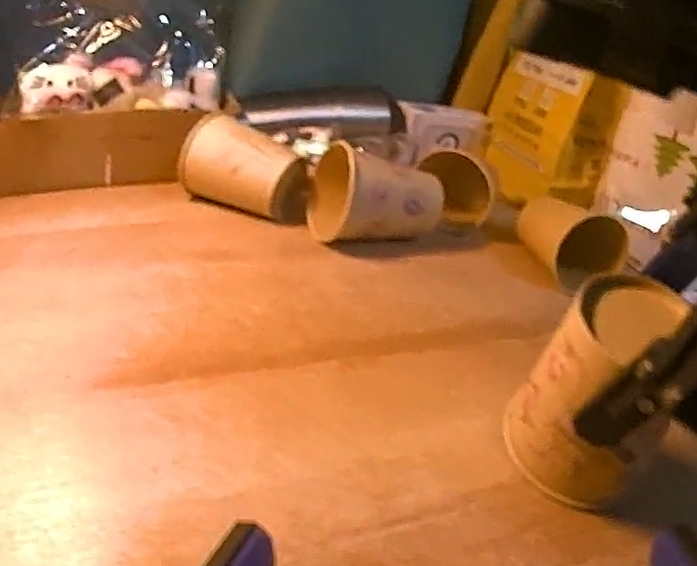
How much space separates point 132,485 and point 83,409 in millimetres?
50

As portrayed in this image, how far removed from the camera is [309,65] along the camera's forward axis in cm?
52.0

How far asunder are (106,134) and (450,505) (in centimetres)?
38.5

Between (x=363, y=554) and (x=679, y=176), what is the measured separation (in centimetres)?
43.3

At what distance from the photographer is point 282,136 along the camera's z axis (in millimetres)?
449

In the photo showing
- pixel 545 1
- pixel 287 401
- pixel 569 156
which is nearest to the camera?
pixel 545 1

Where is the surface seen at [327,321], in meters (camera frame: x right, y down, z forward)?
(-0.012, 0.021, 0.298)

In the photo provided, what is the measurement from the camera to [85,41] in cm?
40.1

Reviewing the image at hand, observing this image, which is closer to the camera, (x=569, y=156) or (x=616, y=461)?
(x=616, y=461)

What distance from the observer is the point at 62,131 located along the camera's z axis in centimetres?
37.8

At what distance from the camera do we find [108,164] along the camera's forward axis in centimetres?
41.5

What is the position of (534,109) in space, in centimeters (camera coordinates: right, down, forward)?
(18.6, -19.1, 52.2)

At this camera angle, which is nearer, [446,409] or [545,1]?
[545,1]

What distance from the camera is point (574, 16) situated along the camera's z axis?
0.10 metres

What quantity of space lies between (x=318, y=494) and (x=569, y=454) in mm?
101

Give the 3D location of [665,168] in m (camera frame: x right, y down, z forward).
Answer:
(0.282, -0.120, 0.423)

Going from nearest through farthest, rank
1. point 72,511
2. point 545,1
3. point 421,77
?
point 545,1 → point 72,511 → point 421,77

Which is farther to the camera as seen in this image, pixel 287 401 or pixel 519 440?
pixel 287 401

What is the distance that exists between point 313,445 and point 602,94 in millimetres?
453

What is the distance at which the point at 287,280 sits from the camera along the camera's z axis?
0.33m

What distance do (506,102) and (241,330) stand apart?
43.9 cm

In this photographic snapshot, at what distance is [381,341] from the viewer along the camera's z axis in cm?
29.0

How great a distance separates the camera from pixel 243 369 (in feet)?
0.82
